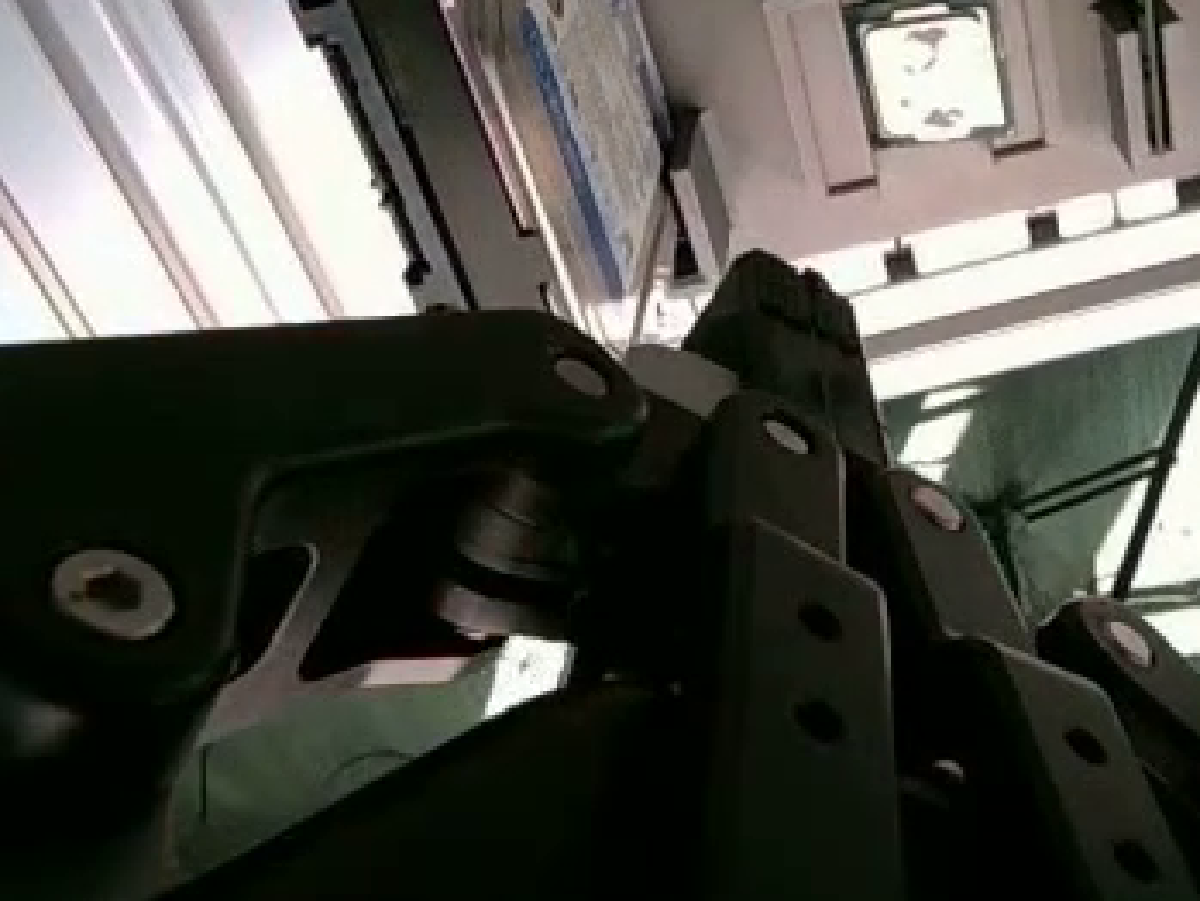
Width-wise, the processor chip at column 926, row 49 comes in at 3.2 centimeters.
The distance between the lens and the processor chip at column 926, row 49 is 33.3 centimeters.
